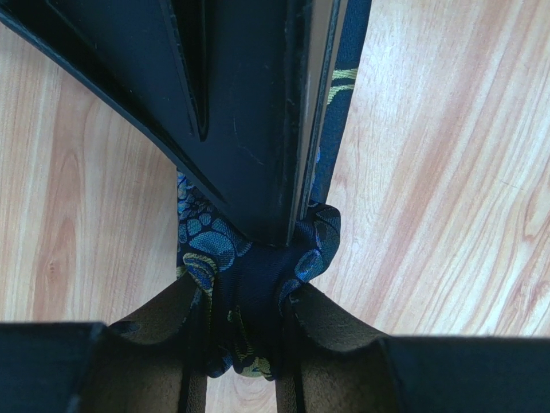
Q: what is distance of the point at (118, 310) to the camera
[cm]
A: 16.0 cm
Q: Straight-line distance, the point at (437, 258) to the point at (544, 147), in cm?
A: 6.0 cm
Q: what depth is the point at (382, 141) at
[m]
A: 0.150 m
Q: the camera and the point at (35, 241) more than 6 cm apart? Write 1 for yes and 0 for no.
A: 1
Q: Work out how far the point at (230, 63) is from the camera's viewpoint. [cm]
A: 7.0 cm
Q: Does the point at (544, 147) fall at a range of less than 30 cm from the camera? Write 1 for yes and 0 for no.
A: 1
